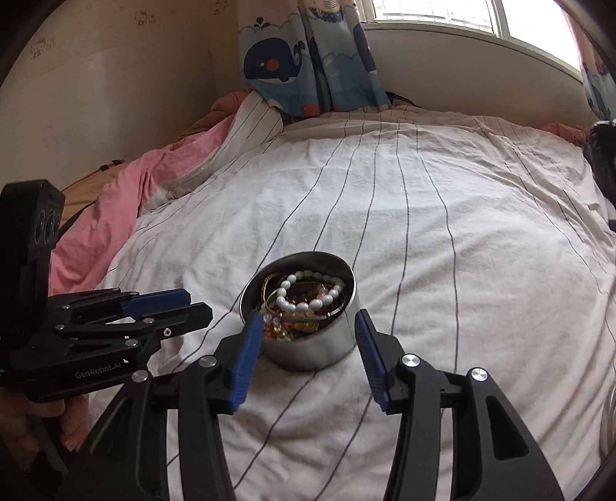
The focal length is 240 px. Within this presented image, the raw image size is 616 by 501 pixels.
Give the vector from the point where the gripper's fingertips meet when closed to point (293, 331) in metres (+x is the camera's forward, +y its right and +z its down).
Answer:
(0.040, -0.013, 0.017)

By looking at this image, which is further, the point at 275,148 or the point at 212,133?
the point at 275,148

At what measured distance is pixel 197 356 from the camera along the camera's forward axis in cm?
17.3

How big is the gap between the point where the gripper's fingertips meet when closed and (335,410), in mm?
68

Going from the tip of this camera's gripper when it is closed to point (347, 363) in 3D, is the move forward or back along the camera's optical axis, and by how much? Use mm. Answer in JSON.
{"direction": "forward", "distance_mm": 37}

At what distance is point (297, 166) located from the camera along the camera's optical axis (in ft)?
1.718

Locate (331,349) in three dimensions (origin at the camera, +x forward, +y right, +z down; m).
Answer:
(0.162, 0.016, 0.065)

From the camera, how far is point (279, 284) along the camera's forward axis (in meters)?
0.218

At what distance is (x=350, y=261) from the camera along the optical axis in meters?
0.254

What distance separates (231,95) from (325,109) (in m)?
0.360

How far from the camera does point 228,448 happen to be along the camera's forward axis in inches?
4.94

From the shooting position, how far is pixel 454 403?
0.201 ft

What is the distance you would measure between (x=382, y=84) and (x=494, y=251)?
86.1 centimetres

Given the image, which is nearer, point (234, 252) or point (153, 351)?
point (153, 351)

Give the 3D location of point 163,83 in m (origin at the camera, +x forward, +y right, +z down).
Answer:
(0.673, -0.638, -0.768)

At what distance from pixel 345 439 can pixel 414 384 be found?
3.87 inches

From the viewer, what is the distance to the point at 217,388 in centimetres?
6.6

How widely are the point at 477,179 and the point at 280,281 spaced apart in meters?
0.433

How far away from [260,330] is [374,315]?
116 millimetres

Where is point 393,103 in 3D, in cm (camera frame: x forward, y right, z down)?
(75.3, 33.5, -61.9)

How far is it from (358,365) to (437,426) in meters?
0.118

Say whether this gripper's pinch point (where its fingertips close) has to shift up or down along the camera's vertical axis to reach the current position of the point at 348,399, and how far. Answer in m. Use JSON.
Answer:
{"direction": "down", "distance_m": 0.059}

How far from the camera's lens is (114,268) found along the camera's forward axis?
1.039ft

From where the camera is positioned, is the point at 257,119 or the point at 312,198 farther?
the point at 257,119

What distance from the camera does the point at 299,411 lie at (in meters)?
0.140

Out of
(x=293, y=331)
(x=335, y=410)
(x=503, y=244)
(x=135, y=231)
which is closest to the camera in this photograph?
(x=335, y=410)

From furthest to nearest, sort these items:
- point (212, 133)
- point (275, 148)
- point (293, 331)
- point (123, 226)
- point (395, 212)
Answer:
point (275, 148), point (212, 133), point (123, 226), point (395, 212), point (293, 331)
